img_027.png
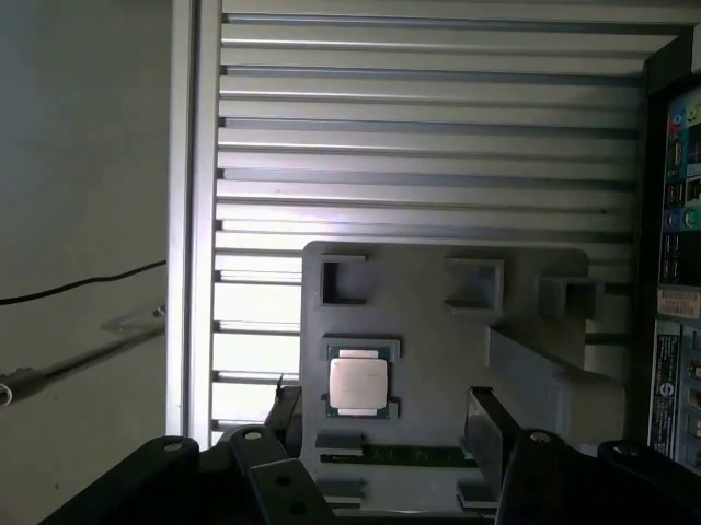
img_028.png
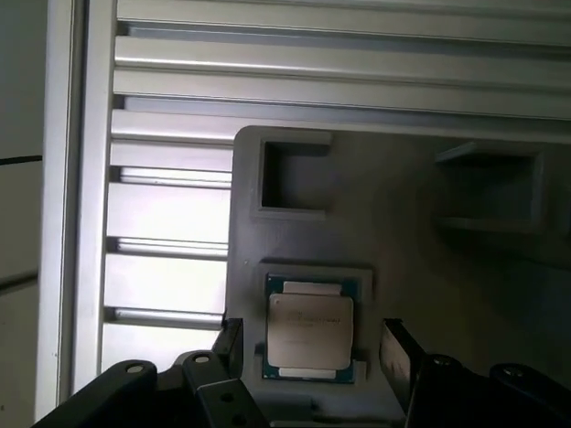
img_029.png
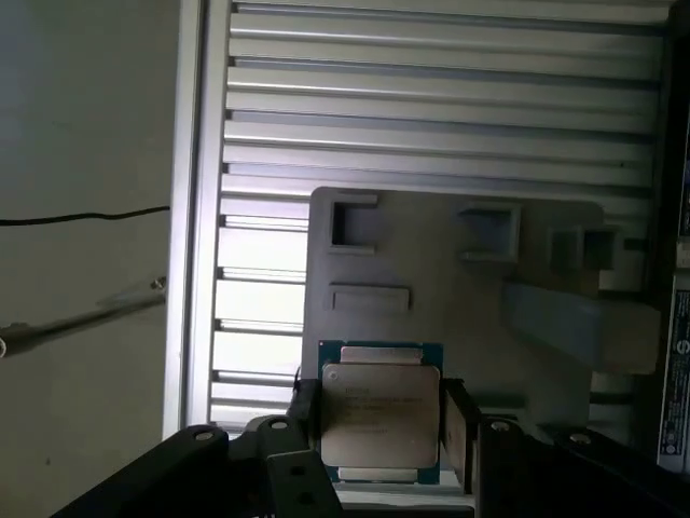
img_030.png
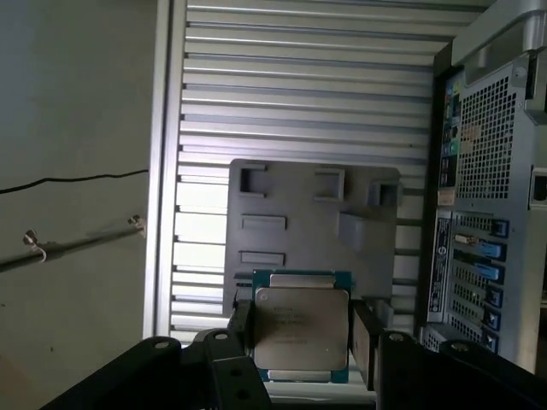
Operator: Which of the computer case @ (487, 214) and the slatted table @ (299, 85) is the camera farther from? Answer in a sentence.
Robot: The slatted table is more distant.
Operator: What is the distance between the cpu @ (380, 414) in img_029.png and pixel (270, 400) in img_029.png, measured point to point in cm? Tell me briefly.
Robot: Best guess: 19.4 cm.
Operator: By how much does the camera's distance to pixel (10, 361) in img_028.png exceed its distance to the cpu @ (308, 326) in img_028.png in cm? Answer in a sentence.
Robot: It's 86.4 cm deeper.
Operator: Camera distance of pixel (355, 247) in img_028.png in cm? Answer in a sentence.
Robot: The camera is 19.2 cm from pixel (355, 247) in img_028.png.
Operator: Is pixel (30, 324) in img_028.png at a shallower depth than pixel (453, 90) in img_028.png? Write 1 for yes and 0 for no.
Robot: 0
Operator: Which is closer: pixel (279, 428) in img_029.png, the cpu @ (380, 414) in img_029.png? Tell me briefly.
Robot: Pixel (279, 428) in img_029.png, it seems.
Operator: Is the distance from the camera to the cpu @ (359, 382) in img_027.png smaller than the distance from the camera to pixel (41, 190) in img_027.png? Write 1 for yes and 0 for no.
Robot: 1
